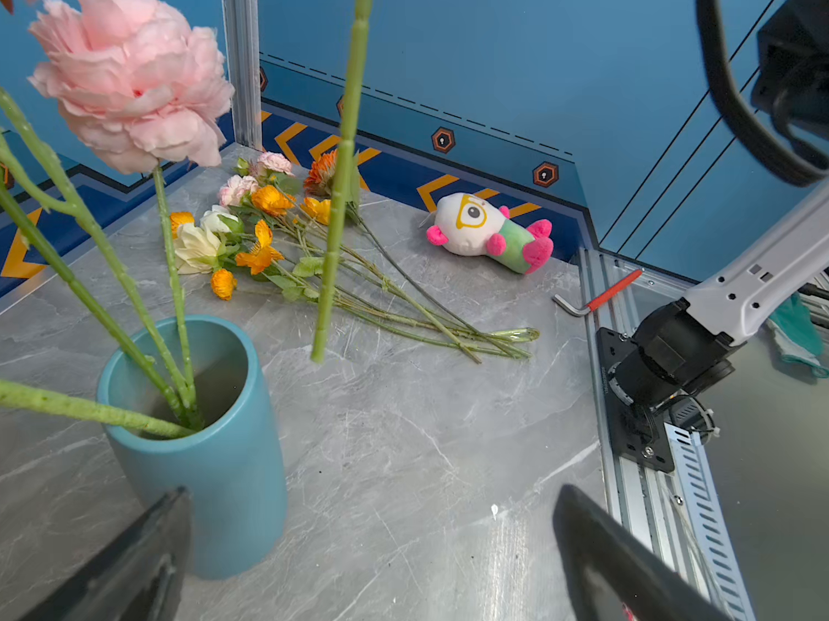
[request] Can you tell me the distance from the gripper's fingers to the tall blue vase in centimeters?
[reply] 11.7
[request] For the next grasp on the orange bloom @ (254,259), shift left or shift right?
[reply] left
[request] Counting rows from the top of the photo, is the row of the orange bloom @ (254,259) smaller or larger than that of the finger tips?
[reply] smaller
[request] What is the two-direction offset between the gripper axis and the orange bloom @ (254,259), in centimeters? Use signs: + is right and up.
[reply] (-14.8, -8.6)
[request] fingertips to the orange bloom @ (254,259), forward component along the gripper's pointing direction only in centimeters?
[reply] 38.2
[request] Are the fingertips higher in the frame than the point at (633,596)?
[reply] yes
